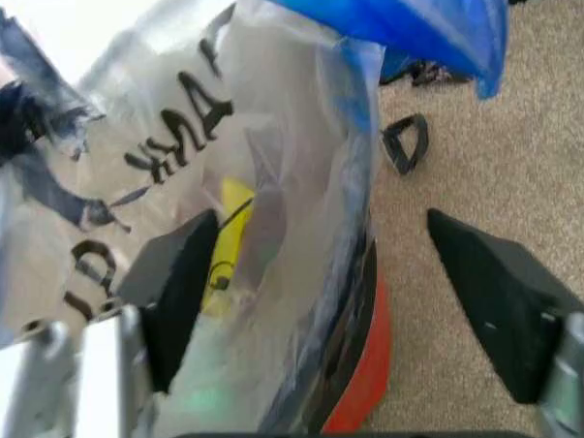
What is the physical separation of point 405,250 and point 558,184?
0.153 metres

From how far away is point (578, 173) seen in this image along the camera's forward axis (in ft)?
0.997

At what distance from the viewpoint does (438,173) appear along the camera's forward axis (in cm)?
37.3

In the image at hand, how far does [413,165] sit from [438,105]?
6.9 cm

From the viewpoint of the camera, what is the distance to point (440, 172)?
0.373m

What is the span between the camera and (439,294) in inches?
13.37

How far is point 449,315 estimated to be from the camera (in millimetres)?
327

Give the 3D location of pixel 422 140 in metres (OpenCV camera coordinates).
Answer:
(0.163, -0.074, 0.392)

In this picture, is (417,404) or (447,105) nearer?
(417,404)

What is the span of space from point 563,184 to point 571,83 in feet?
0.307

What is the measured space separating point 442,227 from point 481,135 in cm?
30.5

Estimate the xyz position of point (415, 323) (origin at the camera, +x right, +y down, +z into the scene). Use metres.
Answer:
(0.134, 0.084, 0.338)

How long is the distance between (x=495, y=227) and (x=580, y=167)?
86 mm

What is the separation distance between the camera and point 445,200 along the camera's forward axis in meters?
0.359

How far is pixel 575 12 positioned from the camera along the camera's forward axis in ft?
1.169

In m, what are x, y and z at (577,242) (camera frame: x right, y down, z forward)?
(0.261, 0.016, 0.285)

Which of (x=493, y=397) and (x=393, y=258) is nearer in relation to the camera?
(x=493, y=397)

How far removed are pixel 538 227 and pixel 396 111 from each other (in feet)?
0.643

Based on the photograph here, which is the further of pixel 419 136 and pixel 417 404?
pixel 419 136

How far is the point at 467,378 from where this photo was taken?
0.982 feet

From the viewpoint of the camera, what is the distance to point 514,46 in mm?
376
